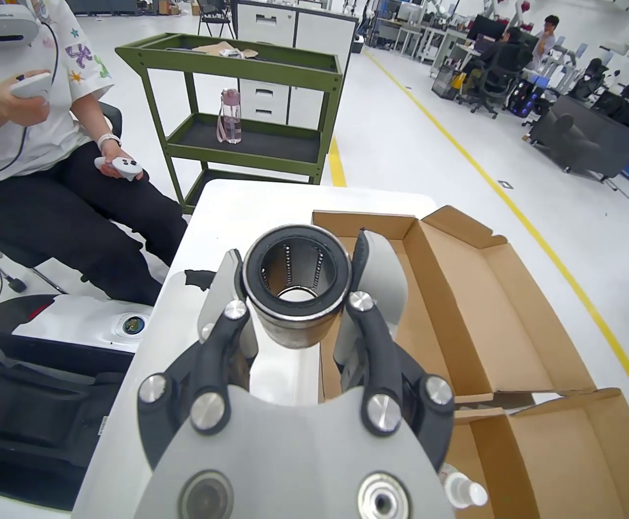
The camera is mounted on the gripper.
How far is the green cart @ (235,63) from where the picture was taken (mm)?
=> 695 mm.
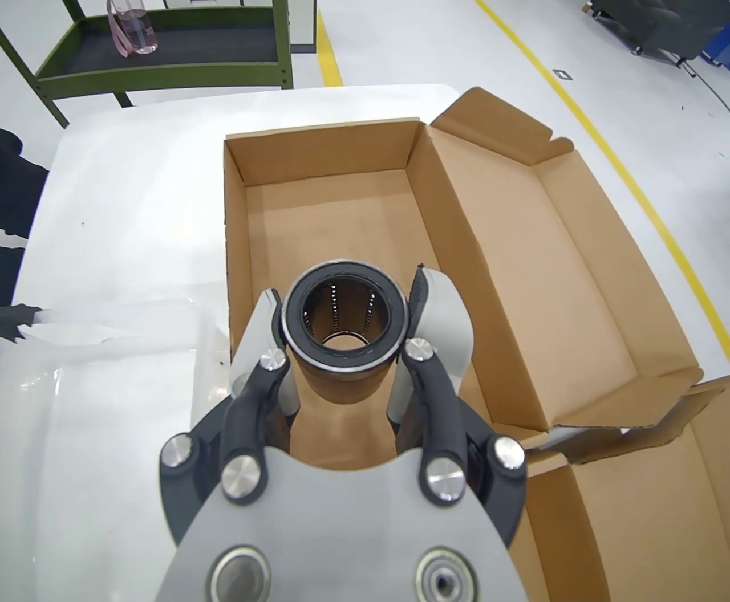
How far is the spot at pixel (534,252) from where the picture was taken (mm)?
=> 271 mm.
